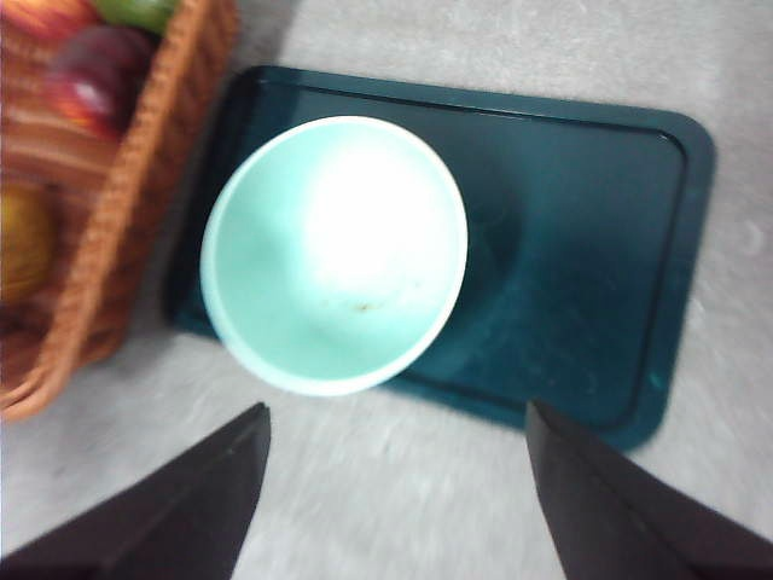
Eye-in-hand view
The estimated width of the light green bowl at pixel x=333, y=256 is 4.7 in.
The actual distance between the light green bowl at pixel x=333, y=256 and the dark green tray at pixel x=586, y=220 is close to 5.1 in.
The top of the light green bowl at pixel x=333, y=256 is 2.3 in above the table.
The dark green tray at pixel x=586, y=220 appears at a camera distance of 10.3 in.
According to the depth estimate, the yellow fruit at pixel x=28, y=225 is 11.8 in from the camera.
